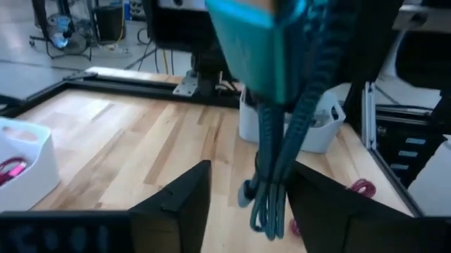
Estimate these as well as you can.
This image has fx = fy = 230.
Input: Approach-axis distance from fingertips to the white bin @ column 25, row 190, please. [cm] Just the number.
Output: 13.6
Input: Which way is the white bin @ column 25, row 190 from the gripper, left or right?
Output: left
